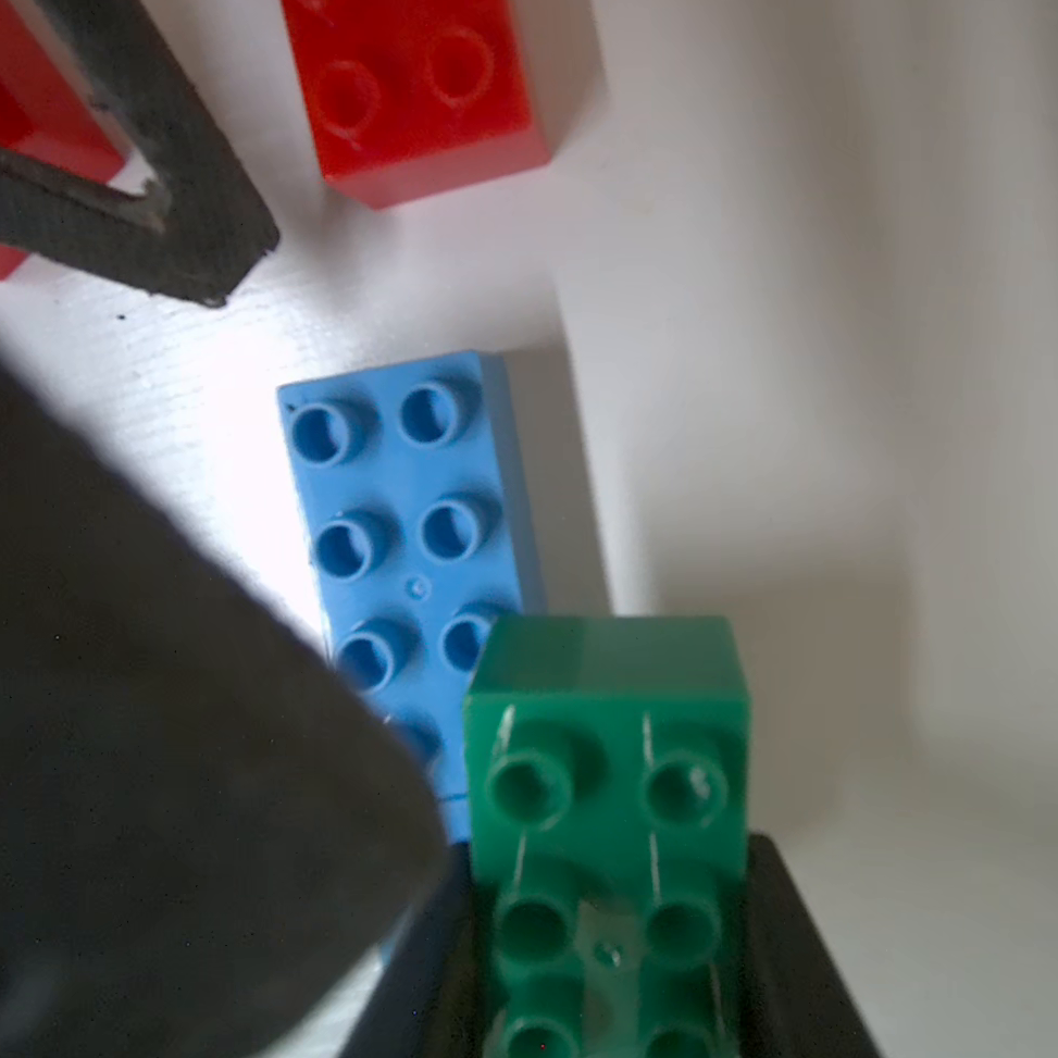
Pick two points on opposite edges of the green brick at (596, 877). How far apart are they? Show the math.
Physical span ≈ 2.9 cm
Endpoints: (474, 877), (744, 877)
Apparent span = 744 − 474 = 270 px
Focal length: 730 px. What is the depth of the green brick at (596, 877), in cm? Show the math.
Depth = focal length × physical span ÷ apparent span = 730 × 2.9 ÷ 270 = 7.8 cm
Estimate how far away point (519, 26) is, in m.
0.119
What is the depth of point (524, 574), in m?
0.114
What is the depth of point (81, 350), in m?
0.128
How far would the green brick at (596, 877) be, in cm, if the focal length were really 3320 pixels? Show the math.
Depth = focal length × physical span ÷ apparent span = 3320 × 2.9 ÷ 270 = 35.7 cm
